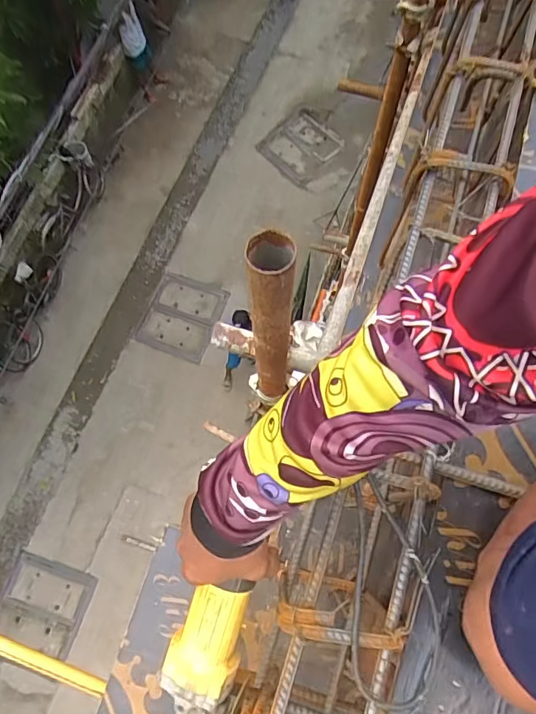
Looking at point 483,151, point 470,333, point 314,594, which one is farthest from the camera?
point 483,151

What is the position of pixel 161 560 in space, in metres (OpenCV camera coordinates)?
(-0.163, 0.313, 0.749)

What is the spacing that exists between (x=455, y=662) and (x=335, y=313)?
2.235ft

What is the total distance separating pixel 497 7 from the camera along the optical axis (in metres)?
1.031

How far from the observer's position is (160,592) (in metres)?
0.738

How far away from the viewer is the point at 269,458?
35.4cm

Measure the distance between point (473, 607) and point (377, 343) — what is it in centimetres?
30.9

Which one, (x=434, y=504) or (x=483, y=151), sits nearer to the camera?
(x=434, y=504)

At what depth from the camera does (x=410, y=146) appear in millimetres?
1048

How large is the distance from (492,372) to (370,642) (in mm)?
329

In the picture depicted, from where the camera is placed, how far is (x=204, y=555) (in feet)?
1.416

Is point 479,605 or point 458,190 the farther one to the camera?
point 458,190

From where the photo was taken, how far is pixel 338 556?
74.9cm

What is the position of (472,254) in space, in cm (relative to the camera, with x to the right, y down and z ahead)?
(10.2, -5.1, 24.6)

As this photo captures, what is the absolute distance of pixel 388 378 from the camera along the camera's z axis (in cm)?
27.6

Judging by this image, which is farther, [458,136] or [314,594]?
[458,136]

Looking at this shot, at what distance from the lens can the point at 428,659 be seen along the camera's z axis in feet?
1.539

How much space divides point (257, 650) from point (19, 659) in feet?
5.506

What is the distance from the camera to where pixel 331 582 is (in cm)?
69.5

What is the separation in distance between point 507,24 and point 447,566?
1.013 m

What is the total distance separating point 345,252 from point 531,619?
215.0 centimetres

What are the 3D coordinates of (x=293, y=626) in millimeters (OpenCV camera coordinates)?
(24, 252, 452)

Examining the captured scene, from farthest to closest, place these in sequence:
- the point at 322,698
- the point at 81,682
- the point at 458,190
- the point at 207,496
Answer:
the point at 81,682
the point at 458,190
the point at 322,698
the point at 207,496
